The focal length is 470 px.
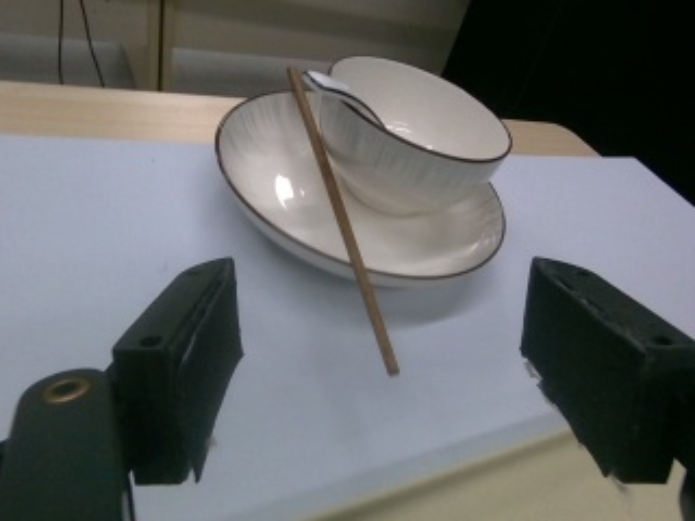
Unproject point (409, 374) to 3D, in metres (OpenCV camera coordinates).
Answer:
(0.030, 0.055, 0.228)

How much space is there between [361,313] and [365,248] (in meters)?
0.04

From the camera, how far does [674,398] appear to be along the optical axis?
68 mm

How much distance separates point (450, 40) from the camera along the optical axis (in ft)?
5.37

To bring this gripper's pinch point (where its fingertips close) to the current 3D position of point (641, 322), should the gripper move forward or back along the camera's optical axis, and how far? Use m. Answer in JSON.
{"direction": "back", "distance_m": 0.041}

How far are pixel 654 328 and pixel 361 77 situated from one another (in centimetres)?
26.5

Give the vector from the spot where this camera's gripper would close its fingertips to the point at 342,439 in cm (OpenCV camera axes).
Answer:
(-0.9, 6.6, 8.1)

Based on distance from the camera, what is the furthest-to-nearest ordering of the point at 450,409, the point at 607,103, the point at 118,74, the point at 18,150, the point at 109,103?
the point at 118,74 → the point at 607,103 → the point at 109,103 → the point at 18,150 → the point at 450,409

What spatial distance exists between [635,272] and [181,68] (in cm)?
134.9

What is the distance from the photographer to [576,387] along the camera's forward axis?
0.08 meters

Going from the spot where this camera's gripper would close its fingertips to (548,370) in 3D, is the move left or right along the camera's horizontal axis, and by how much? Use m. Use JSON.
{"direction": "right", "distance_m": 0.032}

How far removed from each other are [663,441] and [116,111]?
37.4cm

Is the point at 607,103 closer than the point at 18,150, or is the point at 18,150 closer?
the point at 18,150

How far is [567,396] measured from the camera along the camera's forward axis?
85mm

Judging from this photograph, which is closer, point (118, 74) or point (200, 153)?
point (200, 153)

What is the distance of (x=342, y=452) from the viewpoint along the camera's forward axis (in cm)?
19.0

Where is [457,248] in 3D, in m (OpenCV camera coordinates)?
(0.067, -0.007, 0.289)

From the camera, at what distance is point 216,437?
17.9 cm

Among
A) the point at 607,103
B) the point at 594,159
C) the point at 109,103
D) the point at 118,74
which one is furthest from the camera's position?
the point at 118,74

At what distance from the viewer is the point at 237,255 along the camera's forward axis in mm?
249

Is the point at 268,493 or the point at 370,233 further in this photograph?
the point at 370,233

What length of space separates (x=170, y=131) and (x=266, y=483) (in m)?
0.27

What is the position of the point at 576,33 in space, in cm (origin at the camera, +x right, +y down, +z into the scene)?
(54.6, -54.2, 113.1)

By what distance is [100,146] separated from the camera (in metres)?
0.28

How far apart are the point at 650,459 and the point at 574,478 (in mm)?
163

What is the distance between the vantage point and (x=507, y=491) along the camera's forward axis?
0.639 ft

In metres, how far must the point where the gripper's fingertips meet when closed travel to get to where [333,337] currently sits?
0.12
